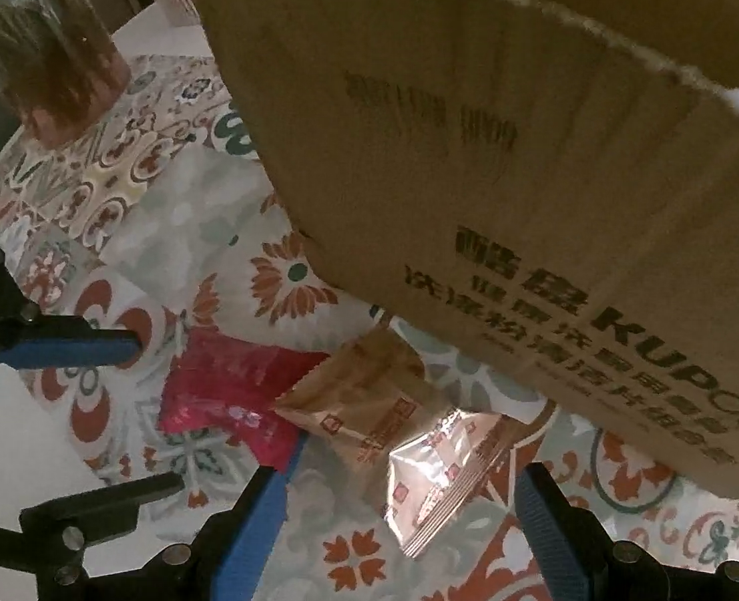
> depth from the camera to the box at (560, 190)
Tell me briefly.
Approximately 0.062 m.
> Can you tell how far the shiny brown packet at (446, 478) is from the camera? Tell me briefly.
Looks like 0.133 m.
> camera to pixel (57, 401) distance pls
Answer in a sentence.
I'd estimate 0.193 m.
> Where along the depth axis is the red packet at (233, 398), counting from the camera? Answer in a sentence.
The depth is 0.151 m.
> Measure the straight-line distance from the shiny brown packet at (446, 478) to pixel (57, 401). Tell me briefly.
~0.228 m
